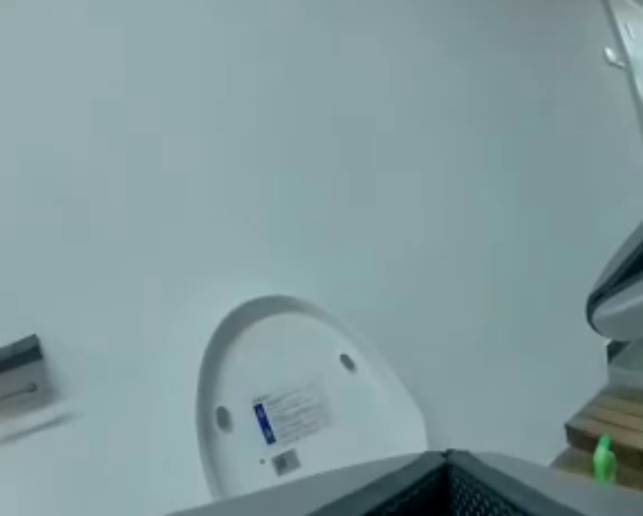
- What distance is the lid at (x=292, y=409) from the camera at, in meters? Tell me briefly.
- 0.677 m.
- need distance point (x=346, y=182) to the lid at (x=292, y=409)
Use meters. Tell me briefly.
- Estimated: 0.538 m.
- Give the depth of point (x=191, y=364) relative to the camera. Use meters. Tell me briefly.
- Point (x=191, y=364) sits about 0.743 m away.
- Estimate the distance that separates point (x=191, y=364) and point (x=509, y=319). Use meters. Tell me briefly.
- I get 0.910 m.
- From the camera, how far is point (x=529, y=57), in meters? Tell me briefly.
- It's about 1.087 m away.
